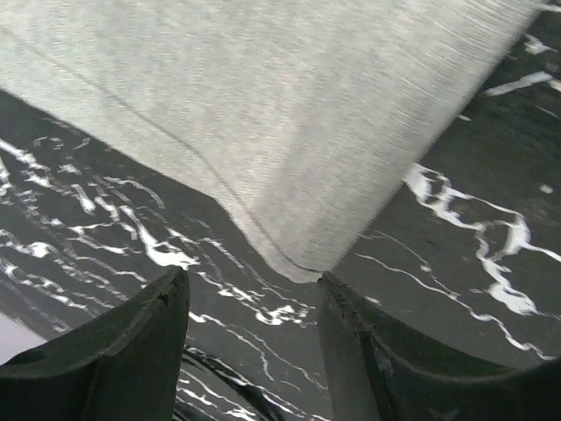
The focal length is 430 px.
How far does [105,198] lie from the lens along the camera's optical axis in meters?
0.264

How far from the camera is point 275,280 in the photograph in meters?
0.247

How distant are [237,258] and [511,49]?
0.166 m

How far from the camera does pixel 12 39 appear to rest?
0.700 ft

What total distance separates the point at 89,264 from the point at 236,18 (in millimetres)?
233

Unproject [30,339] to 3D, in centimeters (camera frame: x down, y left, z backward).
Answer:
(14.6, 28.4, -46.7)

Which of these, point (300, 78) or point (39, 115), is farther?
point (39, 115)

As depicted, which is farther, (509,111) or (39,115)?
(39,115)

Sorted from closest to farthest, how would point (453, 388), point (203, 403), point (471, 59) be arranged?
point (453, 388) < point (471, 59) < point (203, 403)

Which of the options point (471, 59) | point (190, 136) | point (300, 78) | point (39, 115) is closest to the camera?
point (471, 59)

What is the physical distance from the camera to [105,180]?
0.253 m

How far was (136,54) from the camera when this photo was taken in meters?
0.191

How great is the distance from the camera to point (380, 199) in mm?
188

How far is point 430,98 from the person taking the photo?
155 millimetres

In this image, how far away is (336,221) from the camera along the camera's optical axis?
8.06 inches

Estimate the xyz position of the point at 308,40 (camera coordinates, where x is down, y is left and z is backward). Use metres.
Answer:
(-0.061, -0.010, -0.159)

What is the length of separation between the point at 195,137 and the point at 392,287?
121mm

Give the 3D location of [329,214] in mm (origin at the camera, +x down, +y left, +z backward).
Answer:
(2, -22, -203)

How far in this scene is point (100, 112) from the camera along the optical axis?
0.722 feet

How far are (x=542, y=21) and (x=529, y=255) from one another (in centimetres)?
9.0

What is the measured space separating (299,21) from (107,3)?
87 mm

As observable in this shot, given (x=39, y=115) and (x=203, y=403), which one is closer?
(x=39, y=115)

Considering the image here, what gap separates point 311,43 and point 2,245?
1.108ft
